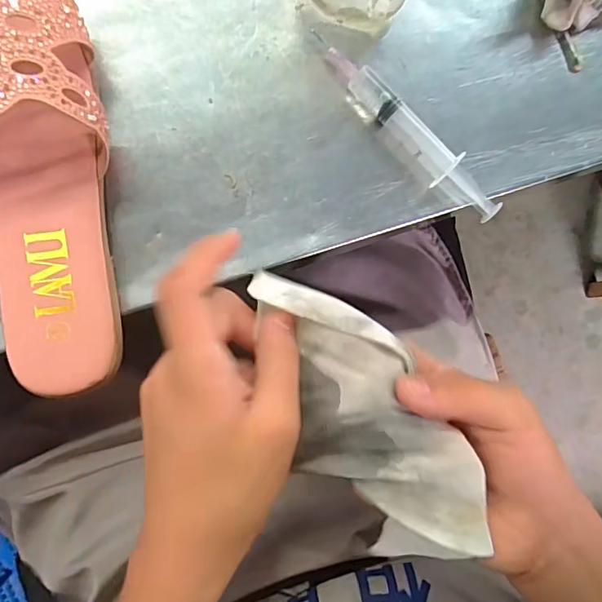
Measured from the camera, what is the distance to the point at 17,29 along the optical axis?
8.89 inches

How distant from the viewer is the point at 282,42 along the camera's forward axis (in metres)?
0.294

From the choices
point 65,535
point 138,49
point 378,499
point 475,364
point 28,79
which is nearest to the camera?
point 28,79

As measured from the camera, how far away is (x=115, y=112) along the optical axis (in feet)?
0.917

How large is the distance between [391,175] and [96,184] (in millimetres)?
171

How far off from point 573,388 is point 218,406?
1.171m

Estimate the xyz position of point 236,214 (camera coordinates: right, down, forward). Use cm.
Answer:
(-3.7, -5.1, 29.0)

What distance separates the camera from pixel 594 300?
115.7 cm

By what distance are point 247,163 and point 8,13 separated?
131 mm

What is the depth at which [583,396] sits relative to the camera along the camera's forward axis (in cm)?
116.3

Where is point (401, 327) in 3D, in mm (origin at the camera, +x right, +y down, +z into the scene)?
(88, 23, 431)

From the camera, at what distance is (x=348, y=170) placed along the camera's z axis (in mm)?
300

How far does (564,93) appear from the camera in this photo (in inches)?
12.78

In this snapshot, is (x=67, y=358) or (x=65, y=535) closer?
(x=67, y=358)

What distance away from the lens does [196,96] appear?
11.27 inches

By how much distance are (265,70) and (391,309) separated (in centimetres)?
22.5

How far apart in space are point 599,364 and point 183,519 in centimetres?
121.7

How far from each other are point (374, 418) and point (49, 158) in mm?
212

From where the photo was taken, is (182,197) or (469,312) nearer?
(182,197)

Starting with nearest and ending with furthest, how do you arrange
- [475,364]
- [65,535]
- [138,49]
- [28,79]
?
[28,79] < [138,49] < [65,535] < [475,364]

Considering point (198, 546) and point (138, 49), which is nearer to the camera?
point (198, 546)

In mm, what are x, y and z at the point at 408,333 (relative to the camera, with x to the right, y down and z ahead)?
(93, 28, 430)

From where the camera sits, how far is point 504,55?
12.47 inches
